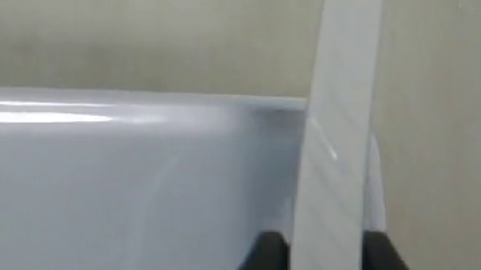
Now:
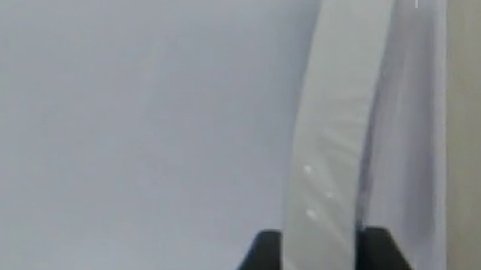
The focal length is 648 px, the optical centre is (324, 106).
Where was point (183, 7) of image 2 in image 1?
[150, 188]
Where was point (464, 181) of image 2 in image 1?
out of view
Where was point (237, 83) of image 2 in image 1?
[202, 258]
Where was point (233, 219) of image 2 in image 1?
out of view
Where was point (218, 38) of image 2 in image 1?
[182, 216]
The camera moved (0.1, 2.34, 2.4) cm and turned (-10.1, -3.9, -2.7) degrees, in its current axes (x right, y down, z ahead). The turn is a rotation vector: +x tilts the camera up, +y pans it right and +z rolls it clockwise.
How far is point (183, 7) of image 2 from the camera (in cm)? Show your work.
In image 1: (150, 188)
Lens distortion: small
With the camera's turn undone = (150, 188) rotated by (10.1, 3.9, 2.7) degrees = (197, 66)
Disparity in y = 66 - 7 = 59 px
Pixels from centre = 66 - 106 = -40 px
Depth = (focal length · move down - pixels from centre · move ahead) / disparity = (648 · 2.34 - (-40) · 2.4) / 59 = (1516.32 - (-96)) / 59 = 1612.32 / 59 = 27.3 cm
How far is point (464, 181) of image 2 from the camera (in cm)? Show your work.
In image 1: out of view, so can't triangulate
Depth ≈ 32.6 cm
